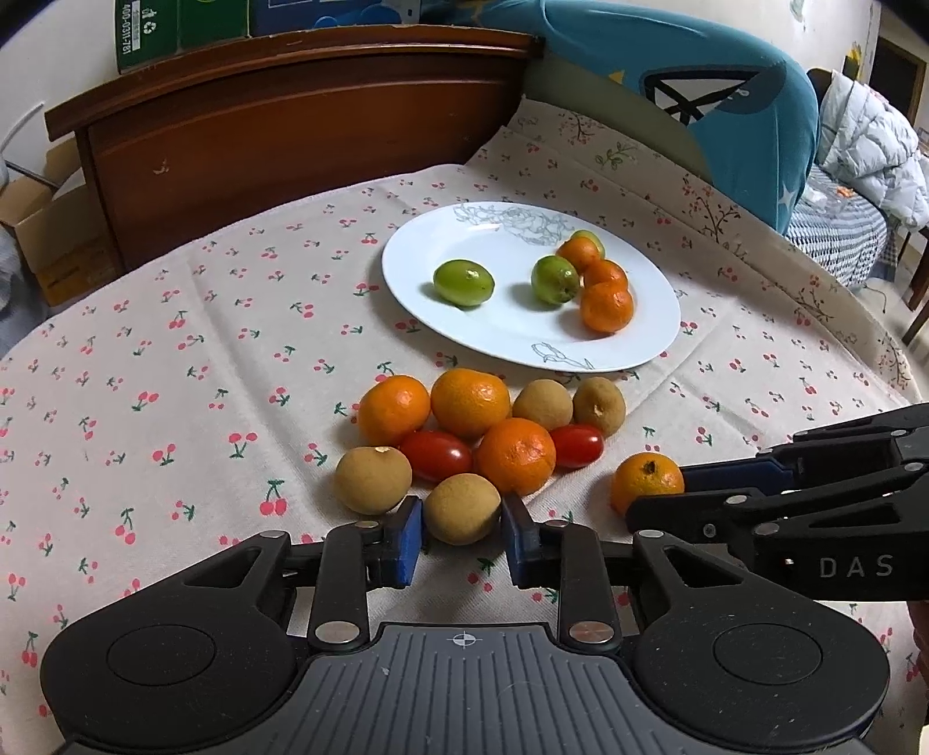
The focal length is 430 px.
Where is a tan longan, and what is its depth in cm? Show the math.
Pixel: (462, 509)
Edges: (462, 473), (462, 545)
Apparent size = 545 − 473 = 72 px
True size ≈ 2.6 cm
Depth = focal length × true size / apparent size = 430 × 2.6 / 72 = 15.5 cm
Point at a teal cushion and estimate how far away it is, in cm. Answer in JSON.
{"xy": [726, 87], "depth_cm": 23.0}
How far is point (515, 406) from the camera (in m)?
0.19
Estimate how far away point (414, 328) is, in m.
0.24
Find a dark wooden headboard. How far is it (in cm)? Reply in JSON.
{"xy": [291, 128], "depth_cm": 31.2}
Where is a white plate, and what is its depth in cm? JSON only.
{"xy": [506, 337], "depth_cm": 23.0}
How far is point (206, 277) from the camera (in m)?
0.26
